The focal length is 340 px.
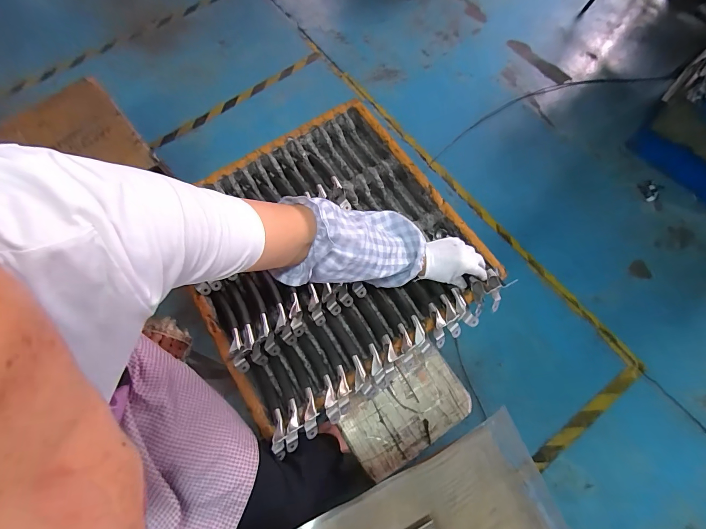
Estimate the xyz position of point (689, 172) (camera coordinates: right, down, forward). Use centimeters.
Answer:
(129.1, -35.5, 131.2)

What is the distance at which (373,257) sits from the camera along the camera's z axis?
0.484 m

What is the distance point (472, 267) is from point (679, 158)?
131.6 cm

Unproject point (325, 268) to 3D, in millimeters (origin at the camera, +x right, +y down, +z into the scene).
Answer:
(-36, 5, 441)

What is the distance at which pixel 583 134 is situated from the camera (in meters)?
1.522

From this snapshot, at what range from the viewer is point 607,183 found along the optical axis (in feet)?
4.749

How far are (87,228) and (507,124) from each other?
5.589 feet

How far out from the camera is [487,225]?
4.410 ft

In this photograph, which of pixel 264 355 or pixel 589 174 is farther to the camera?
pixel 589 174

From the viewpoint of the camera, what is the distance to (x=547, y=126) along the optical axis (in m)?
1.532

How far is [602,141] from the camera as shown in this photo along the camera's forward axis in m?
1.485

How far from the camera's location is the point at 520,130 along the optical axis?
5.070 feet

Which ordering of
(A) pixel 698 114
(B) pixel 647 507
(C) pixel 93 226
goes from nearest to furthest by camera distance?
(C) pixel 93 226, (B) pixel 647 507, (A) pixel 698 114

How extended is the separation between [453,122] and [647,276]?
980mm

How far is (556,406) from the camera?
1088 mm

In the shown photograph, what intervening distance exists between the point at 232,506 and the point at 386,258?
0.406 metres

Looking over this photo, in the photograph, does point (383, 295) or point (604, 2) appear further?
point (604, 2)

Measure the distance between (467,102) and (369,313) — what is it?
1292 mm

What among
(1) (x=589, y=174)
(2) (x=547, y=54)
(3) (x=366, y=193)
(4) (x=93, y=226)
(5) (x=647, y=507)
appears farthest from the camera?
(2) (x=547, y=54)

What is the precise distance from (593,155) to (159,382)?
1.779 m

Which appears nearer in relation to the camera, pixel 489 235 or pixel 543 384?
pixel 543 384

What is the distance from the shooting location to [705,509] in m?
1.023

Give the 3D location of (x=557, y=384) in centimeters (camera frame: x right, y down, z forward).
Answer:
(66.6, 38.9, 111.2)
